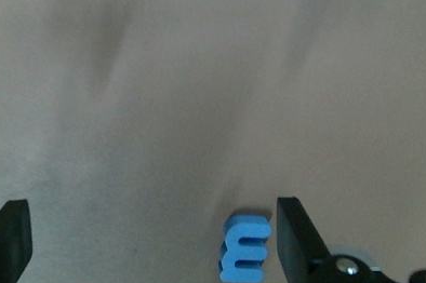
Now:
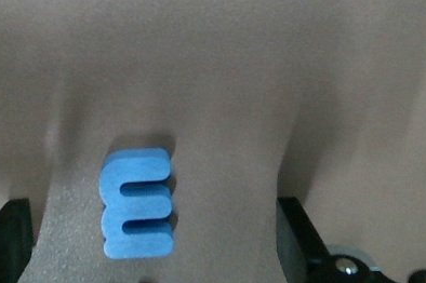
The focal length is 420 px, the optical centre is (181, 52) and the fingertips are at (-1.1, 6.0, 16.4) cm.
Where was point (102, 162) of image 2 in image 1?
[225, 221]
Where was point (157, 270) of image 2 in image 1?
out of view
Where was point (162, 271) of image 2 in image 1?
out of view
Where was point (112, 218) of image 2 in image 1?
[229, 257]
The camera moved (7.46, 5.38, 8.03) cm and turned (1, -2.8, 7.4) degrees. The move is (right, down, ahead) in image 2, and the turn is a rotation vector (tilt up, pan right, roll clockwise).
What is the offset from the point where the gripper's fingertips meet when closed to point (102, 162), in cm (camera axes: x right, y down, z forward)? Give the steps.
In image 1: (225, 221)
Lens distortion: small
Without the rotation = (225, 221) rotated by (-1, 2.8, -7.4) degrees = (268, 222)
Parallax in x = 268 − 102 = 166 px
Pixels from centre = 268 − 181 = 87 px
Depth = (focal length × move right − pixels from centre × move ahead) ÷ parallax = (420 × 7.46 − 87 × 8.03) ÷ 166 = (3133.2 − 698.61) ÷ 166 = 2434.59 ÷ 166 = 14.7 cm
Right of the camera = (x − centre x) × depth ÷ focal length = (102 − 181) × 14.7 ÷ 420 = -2.8 cm
Down from the camera = (y − centre y) × depth ÷ focal length = (162 − 52) × 14.7 ÷ 420 = 3.9 cm
Offset = (right, down, depth) − fingertips = (-2.8, 3.9, 14.7) − (-1.1, 6.0, 16.4) = (-1.7, -2.1, -1.7) cm
If I closed now, would that point be between the fingertips? no
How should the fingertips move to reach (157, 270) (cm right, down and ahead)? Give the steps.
In image 1: out of view, so can't triangulate
Depth ≈ 15.2 cm
Right of the camera = (x − centre x) × depth ÷ focal length = (157 − 181) × 15.2 ÷ 420 = -0.9 cm
Down from the camera = (y − centre y) × depth ÷ focal length = (270 − 52) × 15.2 ÷ 420 = 7.9 cm
Offset = (right, down, depth) − fingertips = (-0.9, 7.9, 15.2) − (-1.1, 6.0, 16.4) = (0.2, 1.9, -1.2) cm
If I closed now, would that point be between the fingertips? no
